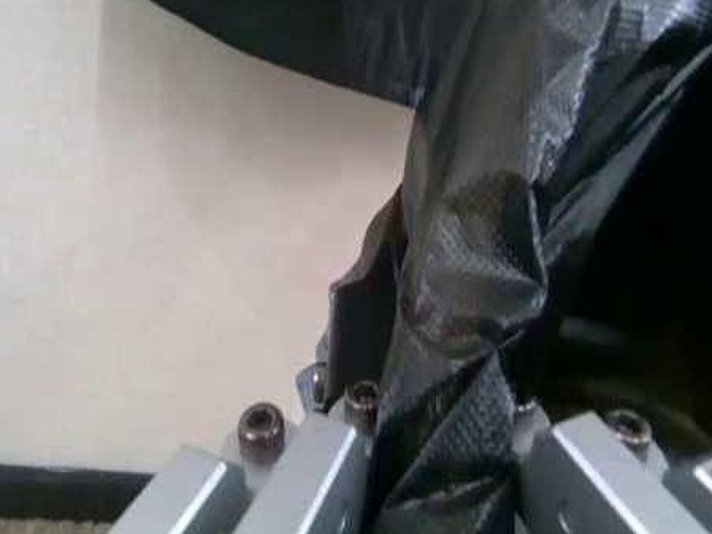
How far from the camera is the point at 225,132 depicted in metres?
0.385

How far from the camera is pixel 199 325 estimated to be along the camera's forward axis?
1.489 ft

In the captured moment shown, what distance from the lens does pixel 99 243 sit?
396mm

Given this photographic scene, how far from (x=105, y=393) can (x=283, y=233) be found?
0.196 metres

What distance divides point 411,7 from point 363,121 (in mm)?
102

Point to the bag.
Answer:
(478, 254)

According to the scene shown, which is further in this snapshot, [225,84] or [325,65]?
[225,84]

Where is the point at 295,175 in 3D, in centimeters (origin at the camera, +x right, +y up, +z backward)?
(-4.8, 5.5, -41.4)

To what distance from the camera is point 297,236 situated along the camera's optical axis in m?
0.440

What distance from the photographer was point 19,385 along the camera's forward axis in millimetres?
433

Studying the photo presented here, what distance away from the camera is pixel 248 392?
19.80 inches

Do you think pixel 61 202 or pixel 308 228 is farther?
pixel 308 228

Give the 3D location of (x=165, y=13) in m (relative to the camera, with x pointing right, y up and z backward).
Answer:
(-0.125, 0.125, -0.340)

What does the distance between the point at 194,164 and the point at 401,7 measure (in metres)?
0.178

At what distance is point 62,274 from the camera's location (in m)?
0.400

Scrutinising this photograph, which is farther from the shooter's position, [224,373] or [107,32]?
[224,373]

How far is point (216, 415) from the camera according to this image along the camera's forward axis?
19.96 inches

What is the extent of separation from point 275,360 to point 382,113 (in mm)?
205
